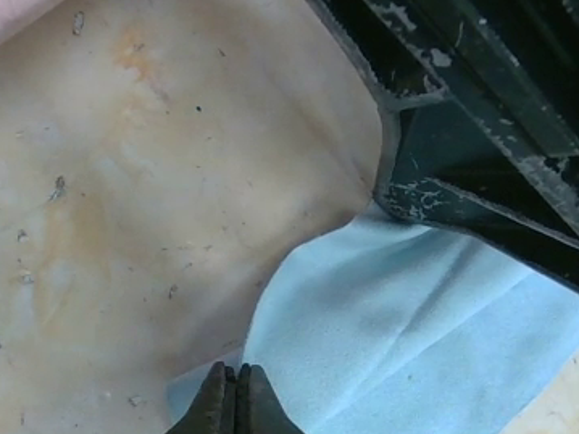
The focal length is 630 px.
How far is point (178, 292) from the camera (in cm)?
16.0
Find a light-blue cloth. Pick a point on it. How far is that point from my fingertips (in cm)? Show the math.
Where the fingertips would meet: at (239, 382), depth ≈ 14.9 cm
Light-blue cloth: at (400, 339), depth ≈ 16.8 cm
Ahead = object depth - fingertip depth = 16.8 - 14.9 = 1.9 cm
Right of the fingertips ≈ 4.3 cm
Down from the fingertips ≈ -0.9 cm
Total distance = sqrt(ahead^2 + right^2 + down^2) = sqrt(1.9^2 + 4.3^2 + (-0.9)^2) = 4.8 cm
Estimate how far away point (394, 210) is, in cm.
16.2
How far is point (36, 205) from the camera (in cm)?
15.4
